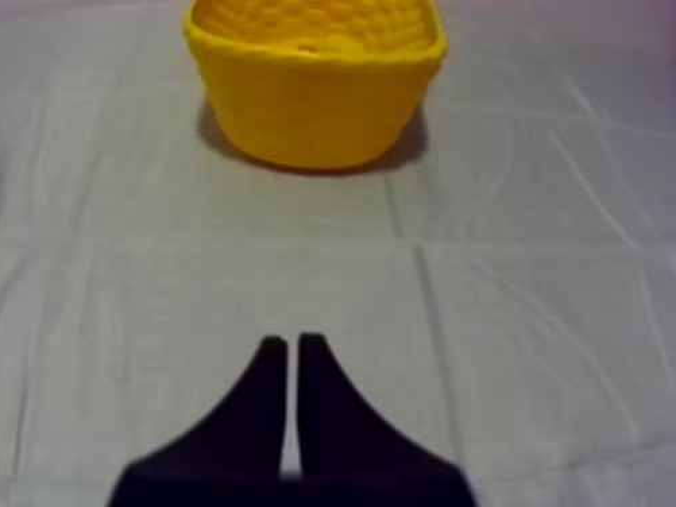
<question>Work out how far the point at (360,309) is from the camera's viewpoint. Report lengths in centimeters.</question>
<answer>31.6 centimeters.</answer>
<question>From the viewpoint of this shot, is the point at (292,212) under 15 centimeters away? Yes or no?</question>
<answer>No.</answer>
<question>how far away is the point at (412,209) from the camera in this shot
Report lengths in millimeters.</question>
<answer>377 millimeters.</answer>
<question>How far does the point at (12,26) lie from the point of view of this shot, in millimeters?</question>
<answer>507 millimeters.</answer>
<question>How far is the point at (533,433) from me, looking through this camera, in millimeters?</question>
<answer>274 millimeters.</answer>
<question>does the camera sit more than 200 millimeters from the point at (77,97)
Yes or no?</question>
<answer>Yes.</answer>
